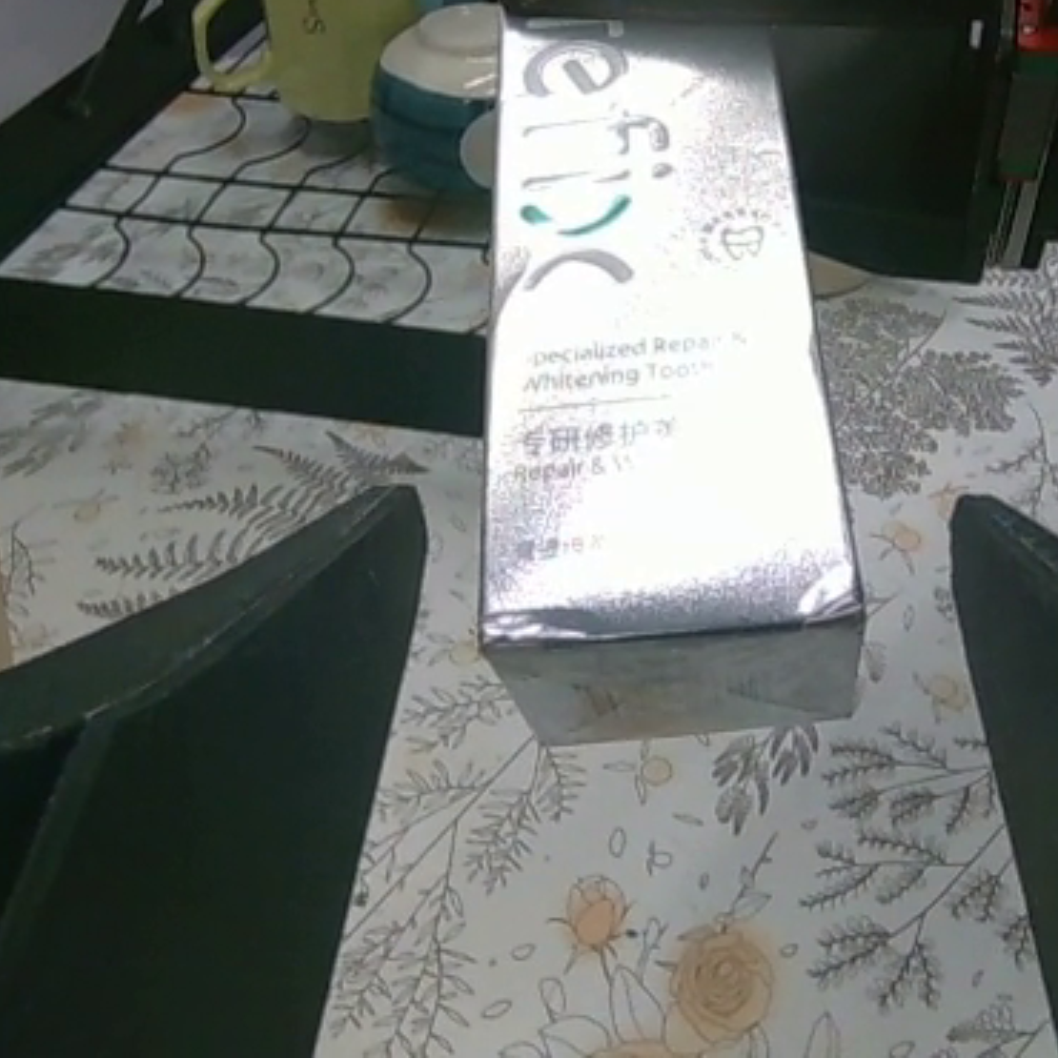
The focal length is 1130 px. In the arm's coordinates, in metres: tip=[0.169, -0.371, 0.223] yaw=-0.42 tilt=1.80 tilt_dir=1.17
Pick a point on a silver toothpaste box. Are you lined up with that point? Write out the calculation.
Silver toothpaste box: at (670, 570)
Spot straight below the gripper: (684, 517)
Gap right in the picture ≈ -0.002 m
Gap up in the picture ≈ -0.022 m
Picture right, in the arm's axes = (cos(yaw), sin(yaw)) = (cos(-0.42), sin(-0.42)) = (0.913, -0.408)
Picture up, in the arm's axes = (-sin(yaw), cos(yaw)) = (0.408, 0.913)
Move = gap right × picture right + gap up × picture up = -0.002 × (0.913, -0.408) + (-0.022) × (0.408, 0.913) = (-0.011, -0.019) m
Goal = tip + move = (0.169, -0.371) + (-0.011, -0.019) = (0.158, -0.390) m
Length of the move = √((-0.011)² + (-0.019)²) = 0.022 m
Lined up (within 0.02 m)? 0.022 ≥ 0.02, so no
